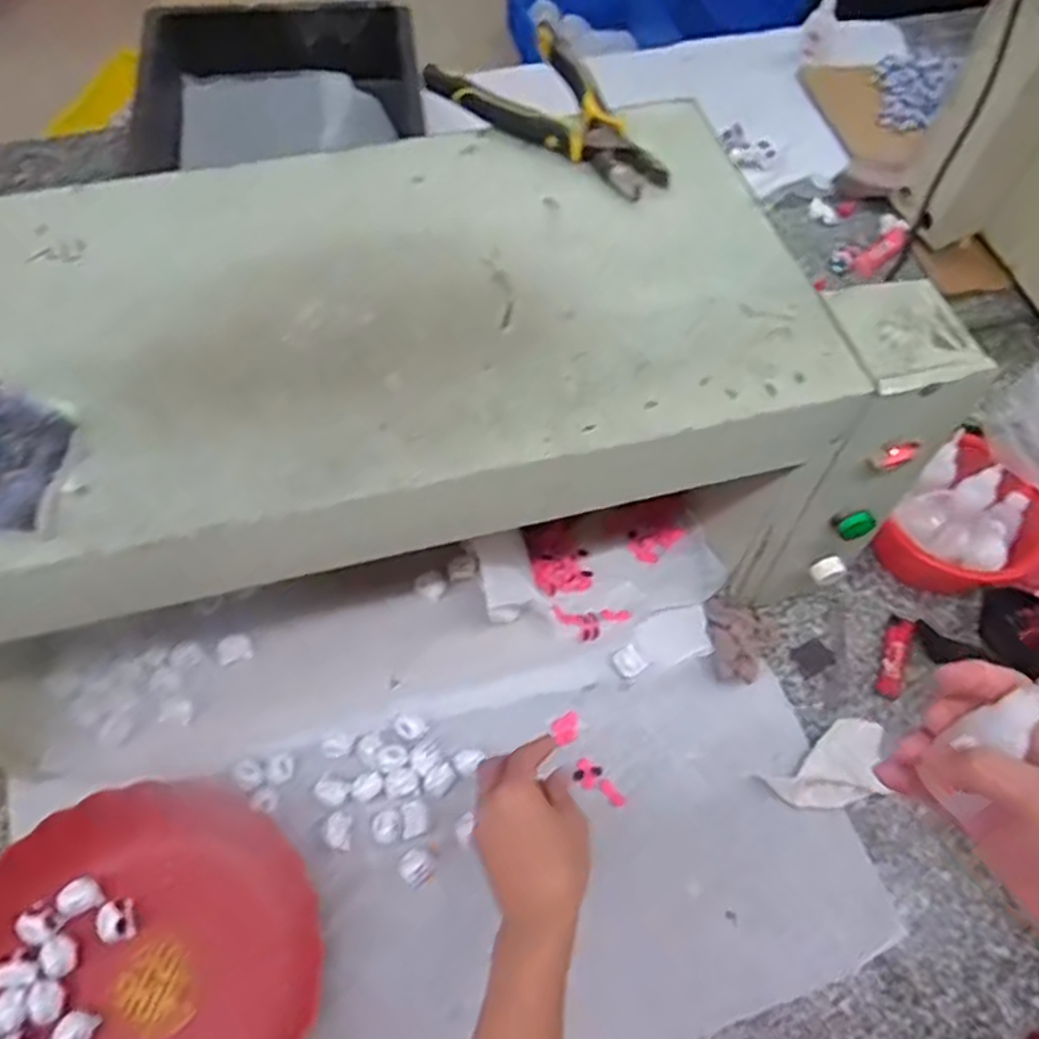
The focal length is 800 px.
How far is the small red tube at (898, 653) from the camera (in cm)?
68.7
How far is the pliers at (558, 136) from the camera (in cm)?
56.1
